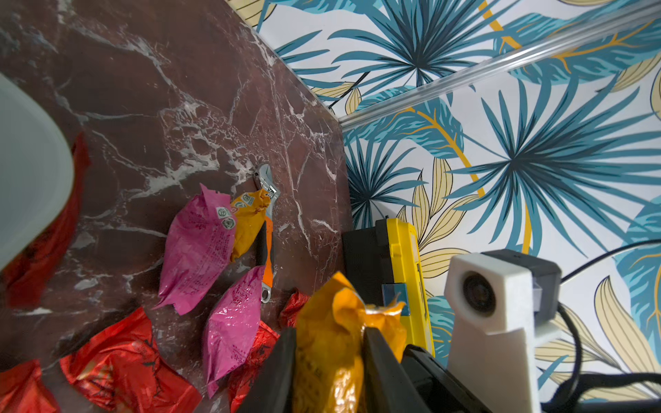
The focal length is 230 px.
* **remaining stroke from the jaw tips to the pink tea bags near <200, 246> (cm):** 12.7
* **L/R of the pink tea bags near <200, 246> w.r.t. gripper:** left
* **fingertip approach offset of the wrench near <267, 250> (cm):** 22.2
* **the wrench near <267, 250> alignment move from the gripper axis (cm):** 9.4 left / 12.7 down
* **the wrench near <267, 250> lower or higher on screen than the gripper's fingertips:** higher
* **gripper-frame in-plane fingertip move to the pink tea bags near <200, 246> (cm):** 12.9 left / 5.1 down
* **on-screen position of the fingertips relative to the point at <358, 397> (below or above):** above
